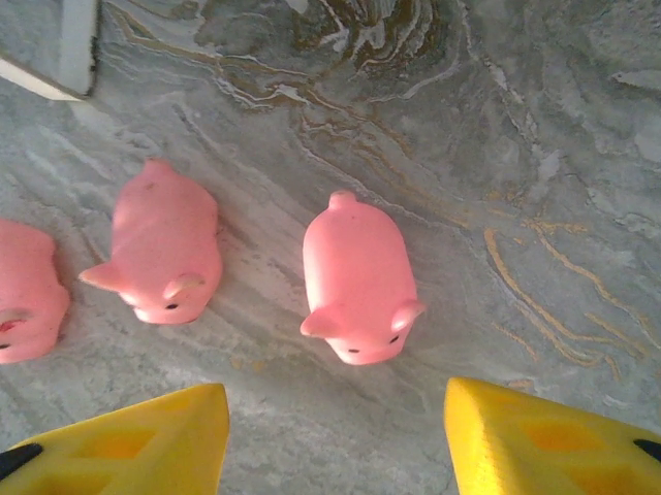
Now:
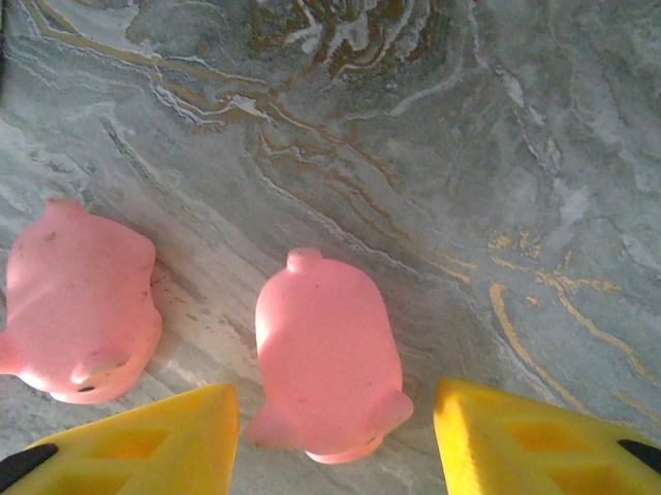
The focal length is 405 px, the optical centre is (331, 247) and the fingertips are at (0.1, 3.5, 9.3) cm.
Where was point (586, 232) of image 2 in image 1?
[558, 186]
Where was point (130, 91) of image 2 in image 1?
[197, 83]
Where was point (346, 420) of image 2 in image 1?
[375, 321]
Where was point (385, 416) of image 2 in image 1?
[405, 317]
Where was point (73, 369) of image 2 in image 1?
[166, 287]
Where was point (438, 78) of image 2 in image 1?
[440, 69]
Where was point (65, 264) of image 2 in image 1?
[160, 207]
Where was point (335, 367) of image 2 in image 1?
[367, 279]
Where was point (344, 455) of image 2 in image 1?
[372, 354]
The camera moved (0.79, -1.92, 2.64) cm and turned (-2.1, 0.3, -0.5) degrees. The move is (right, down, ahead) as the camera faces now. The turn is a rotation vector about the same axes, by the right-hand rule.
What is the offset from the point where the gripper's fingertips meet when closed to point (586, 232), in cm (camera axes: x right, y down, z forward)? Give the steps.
In image 1: (558, 186)
Lens distortion: small
Corrected for the turn = (558, 186) rotated by (2.1, -0.3, 0.5) degrees = (557, 173)
Disparity in y = 173 - 232 = -59 px
Pixels from centre = 173 - 247 = -74 px
Depth = (focal length · move down - pixels from centre · move ahead) / disparity = (405 · (-1.92) - (-74) · 2.64) / (-59) = (-777.6 - (-195.36)) / (-59) = -582.24 / (-59) = 9.9 cm
Right of the camera = (x - centre x) · depth / focal length = (586 - 331) · 9.9 / 405 = 6.2 cm
Down from the camera = (y - centre y) · depth / focal length = (232 - 247) · 9.9 / 405 = -0.4 cm
Offset = (right, down, depth) - fingertips = (6.2, -0.4, 9.9) - (0.1, 3.5, 9.3) = (6.1, -3.9, 0.6) cm
Would closing now pinch that exact spot? no
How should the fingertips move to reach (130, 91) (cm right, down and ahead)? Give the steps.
In image 1: (197, 83)
Lens distortion: small
Corrected for the turn = (197, 83) rotated by (2.1, -0.3, 0.5) degrees = (194, 64)
Disparity in x = 194 - 130 = 64 px
Pixels from centre = 194 - 331 = -137 px
Depth = (focal length · move right - pixels from centre · move ahead) / disparity = (405 · 0.79 - (-137) · 2.64) / 64 = (319.95 - (-361.68)) / 64 = 681.63 / 64 = 10.7 cm
Right of the camera = (x - centre x) · depth / focal length = (130 - 331) · 10.7 / 405 = -5.3 cm
Down from the camera = (y - centre y) · depth / focal length = (91 - 247) · 10.7 / 405 = -4.1 cm
Offset = (right, down, depth) - fingertips = (-5.3, -4.1, 10.7) - (0.1, 3.5, 9.3) = (-5.4, -7.6, 1.4) cm
Would closing now pinch that exact spot? no
